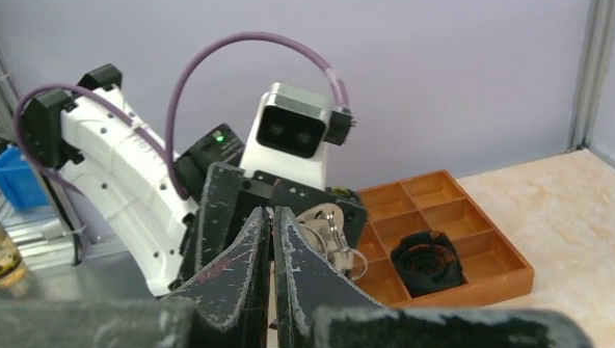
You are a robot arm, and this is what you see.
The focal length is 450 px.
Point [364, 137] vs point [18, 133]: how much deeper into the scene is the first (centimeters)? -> The front-to-back separation from point [18, 133] back to point [364, 137] is 37.7 centimeters.
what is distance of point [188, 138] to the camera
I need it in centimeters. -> In camera coordinates, point [188, 138] has a depth of 80.2 centimeters.
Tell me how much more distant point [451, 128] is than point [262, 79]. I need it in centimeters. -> The distance from the camera to point [451, 128] minus the distance to point [262, 79] comes out to 12.3 centimeters.
